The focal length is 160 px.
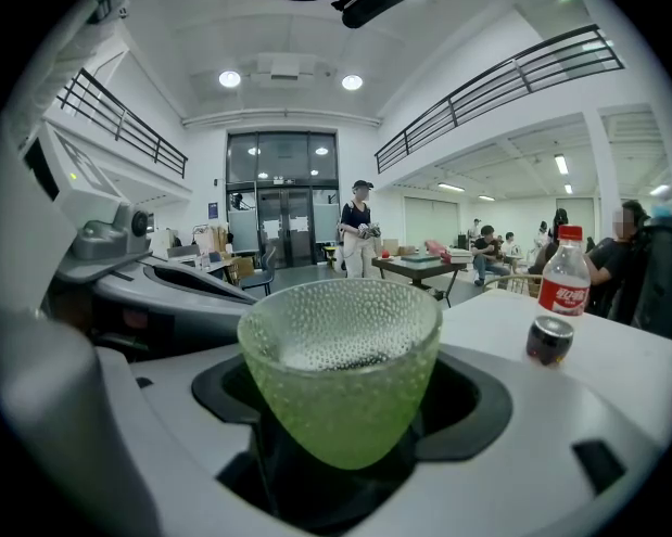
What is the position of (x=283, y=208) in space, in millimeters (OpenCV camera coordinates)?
(-1670, -1892, 4862)

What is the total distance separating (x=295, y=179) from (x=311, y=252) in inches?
95.84

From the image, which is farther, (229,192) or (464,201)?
(464,201)

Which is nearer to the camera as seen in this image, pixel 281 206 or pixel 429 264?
pixel 429 264

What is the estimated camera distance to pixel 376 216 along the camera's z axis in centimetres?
532.2

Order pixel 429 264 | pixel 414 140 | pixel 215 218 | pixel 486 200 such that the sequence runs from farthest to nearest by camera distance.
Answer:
pixel 486 200 > pixel 215 218 > pixel 414 140 > pixel 429 264

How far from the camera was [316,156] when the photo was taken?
4761 mm

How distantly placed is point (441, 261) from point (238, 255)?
5365mm

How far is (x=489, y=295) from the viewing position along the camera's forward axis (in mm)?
308

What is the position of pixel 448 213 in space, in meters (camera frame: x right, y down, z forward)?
(5.016, -2.445, 6.070)

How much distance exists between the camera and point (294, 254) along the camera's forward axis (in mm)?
5266

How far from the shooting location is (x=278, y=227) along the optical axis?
194.58 inches

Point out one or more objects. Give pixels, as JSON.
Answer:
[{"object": "cup", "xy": [339, 365]}]

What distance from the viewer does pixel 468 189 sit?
432.3 centimetres

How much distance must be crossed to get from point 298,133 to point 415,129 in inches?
147.90

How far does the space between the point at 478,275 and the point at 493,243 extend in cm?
62.3

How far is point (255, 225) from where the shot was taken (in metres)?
4.695

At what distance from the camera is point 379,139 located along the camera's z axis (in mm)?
4612
